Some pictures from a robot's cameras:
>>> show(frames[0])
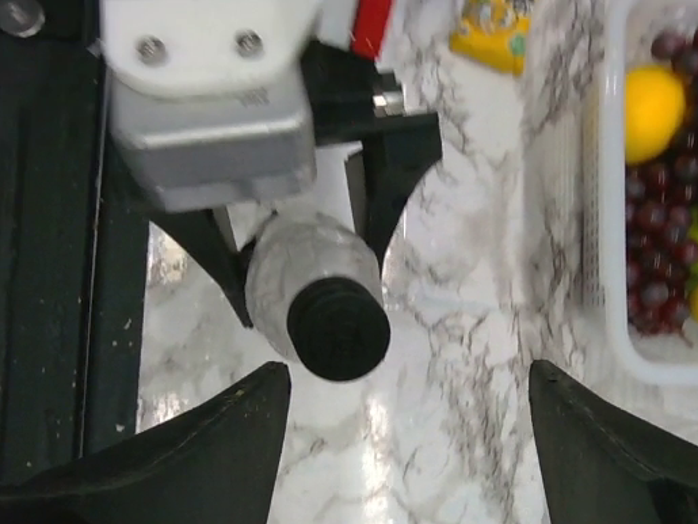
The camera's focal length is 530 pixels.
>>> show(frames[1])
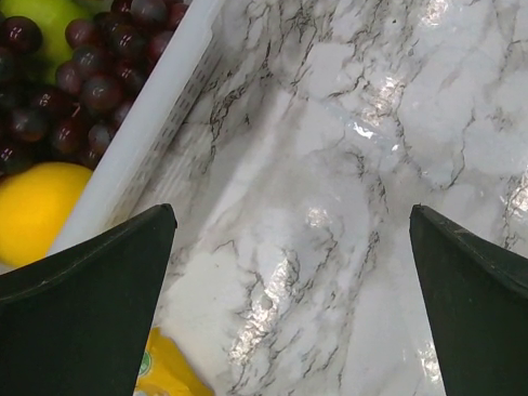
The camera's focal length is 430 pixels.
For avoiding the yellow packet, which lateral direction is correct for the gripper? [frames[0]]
left
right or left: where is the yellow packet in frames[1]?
left
